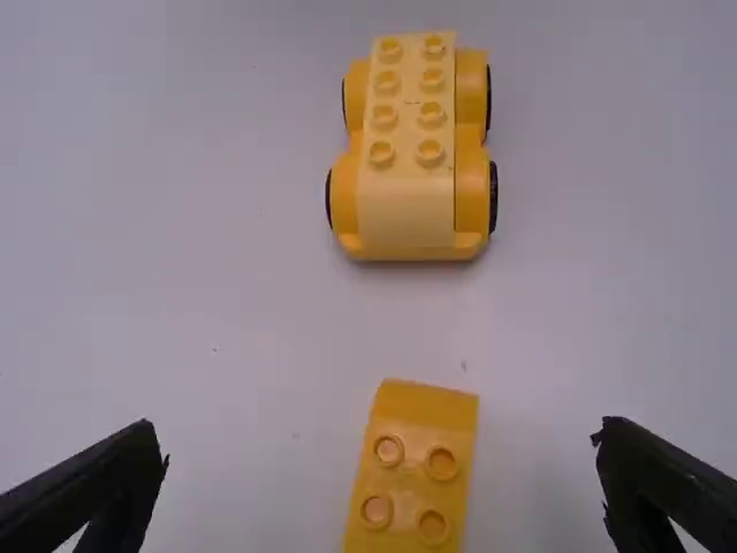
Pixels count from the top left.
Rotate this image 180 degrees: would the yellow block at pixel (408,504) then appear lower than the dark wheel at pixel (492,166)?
no

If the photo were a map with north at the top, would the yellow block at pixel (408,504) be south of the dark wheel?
yes

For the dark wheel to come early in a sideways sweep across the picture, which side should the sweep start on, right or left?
right

